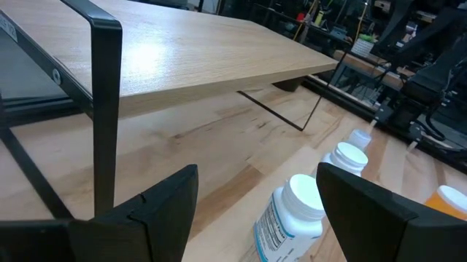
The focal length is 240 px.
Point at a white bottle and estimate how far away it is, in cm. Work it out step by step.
Position in the image: (287, 228)
Opposite edges: (267, 207), (317, 237)
Apparent size = sqrt((317 - 267)^2 + (237 - 207)^2) = 58 px
Actual size: about 5.0 cm
Distance = focal length * actual size / apparent size = 240 * 5.0 / 58 = 20.7 cm
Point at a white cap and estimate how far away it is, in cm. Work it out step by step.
Position in the image: (300, 193)
Opposite edges: (294, 175), (307, 219)
Apparent size = sqrt((307 - 294)^2 + (219 - 175)^2) = 46 px
Actual size: about 3.7 cm
Distance = focal length * actual size / apparent size = 240 * 3.7 / 46 = 19.3 cm
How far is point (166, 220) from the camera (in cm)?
7.1
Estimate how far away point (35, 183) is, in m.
0.217
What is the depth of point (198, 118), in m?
0.399
